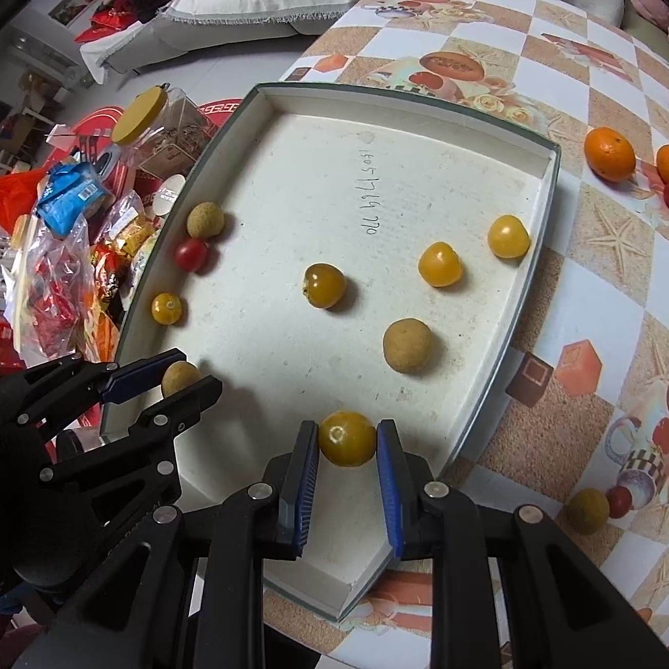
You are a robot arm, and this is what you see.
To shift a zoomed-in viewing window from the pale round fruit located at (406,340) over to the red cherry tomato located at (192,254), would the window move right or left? Left
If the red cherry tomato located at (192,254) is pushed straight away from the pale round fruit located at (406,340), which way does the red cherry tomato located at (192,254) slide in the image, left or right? Left
